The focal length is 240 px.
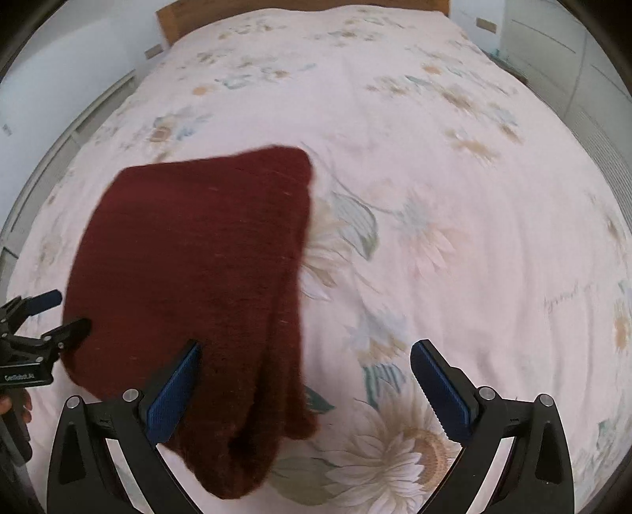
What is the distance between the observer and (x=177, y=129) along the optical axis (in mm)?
353

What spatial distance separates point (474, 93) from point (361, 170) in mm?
393

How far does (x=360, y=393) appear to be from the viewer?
15.8 cm

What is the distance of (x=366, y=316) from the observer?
18.1cm

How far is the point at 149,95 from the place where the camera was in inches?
22.66

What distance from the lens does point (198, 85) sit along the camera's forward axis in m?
0.472

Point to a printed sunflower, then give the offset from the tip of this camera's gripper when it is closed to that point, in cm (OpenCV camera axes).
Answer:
[398,462], offset (6.2, 10.4, -0.1)

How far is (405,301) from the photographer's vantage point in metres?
0.181

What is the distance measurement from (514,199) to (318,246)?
234 millimetres

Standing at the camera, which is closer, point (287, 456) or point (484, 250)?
point (287, 456)

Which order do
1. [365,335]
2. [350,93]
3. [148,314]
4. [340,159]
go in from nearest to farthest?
[148,314] → [365,335] → [340,159] → [350,93]

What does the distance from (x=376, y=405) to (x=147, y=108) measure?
854 mm

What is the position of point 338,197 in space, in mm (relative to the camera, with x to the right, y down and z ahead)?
(26, -71, 230)

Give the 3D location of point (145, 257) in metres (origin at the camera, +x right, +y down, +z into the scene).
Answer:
(-0.120, -0.009, 0.146)

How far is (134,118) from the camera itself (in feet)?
1.559

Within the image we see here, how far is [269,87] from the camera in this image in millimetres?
373

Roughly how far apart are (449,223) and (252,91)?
0.431 m

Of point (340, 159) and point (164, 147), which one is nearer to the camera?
point (340, 159)
